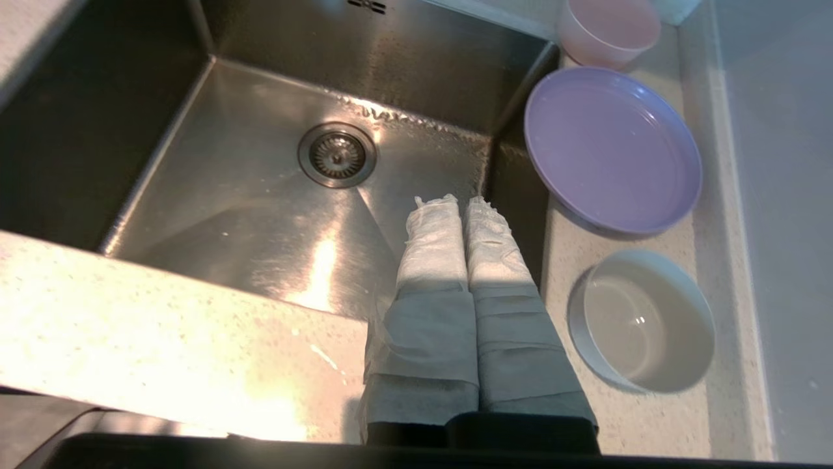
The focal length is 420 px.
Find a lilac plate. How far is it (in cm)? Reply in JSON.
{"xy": [612, 145], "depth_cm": 44.6}
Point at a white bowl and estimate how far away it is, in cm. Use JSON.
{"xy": [640, 314], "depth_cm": 39.3}
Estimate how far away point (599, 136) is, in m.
0.447
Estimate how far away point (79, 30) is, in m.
0.423
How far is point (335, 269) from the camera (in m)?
0.578
